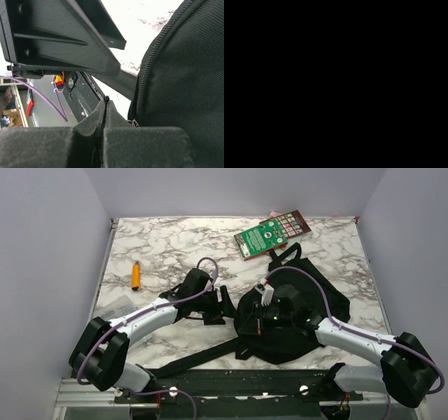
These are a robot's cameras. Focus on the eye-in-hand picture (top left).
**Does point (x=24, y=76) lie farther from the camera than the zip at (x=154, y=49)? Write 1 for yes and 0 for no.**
1

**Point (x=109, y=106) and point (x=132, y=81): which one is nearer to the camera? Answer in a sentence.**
Measured from the camera, the closer of point (x=109, y=106) and point (x=132, y=81) is point (x=109, y=106).

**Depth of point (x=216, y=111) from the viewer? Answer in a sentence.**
The distance between the lens and point (x=216, y=111) is 13.3 centimeters.

